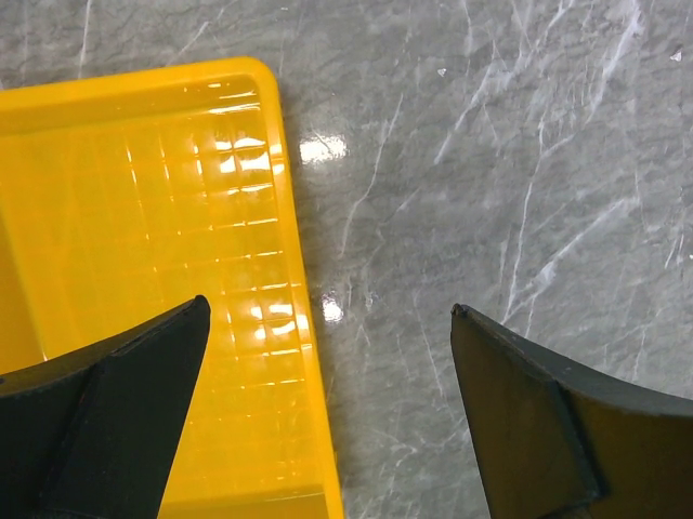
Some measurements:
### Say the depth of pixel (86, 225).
331 millimetres

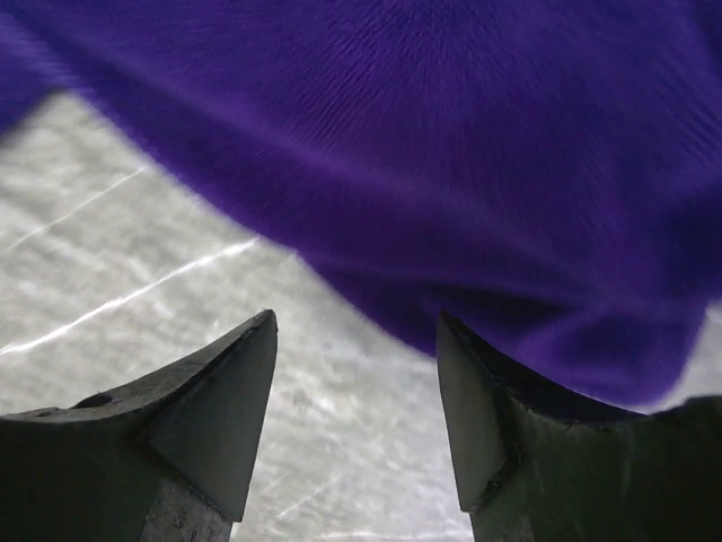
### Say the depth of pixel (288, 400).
217 millimetres

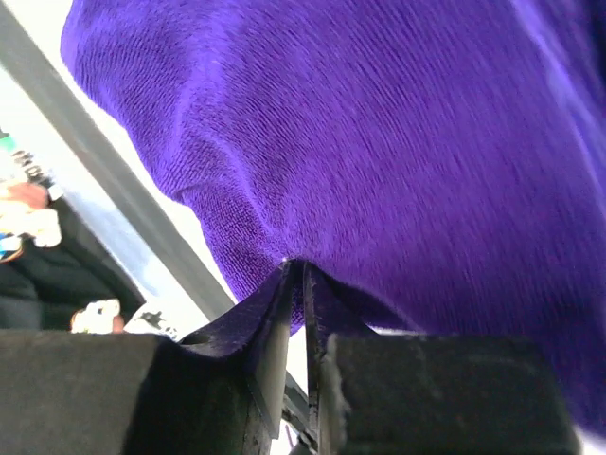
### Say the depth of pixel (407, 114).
92 millimetres

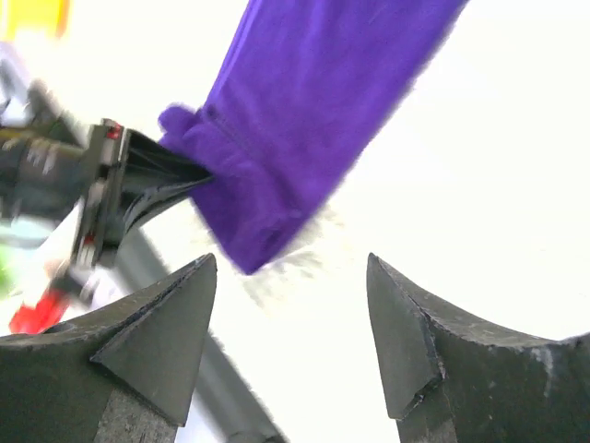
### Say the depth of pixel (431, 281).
248 millimetres

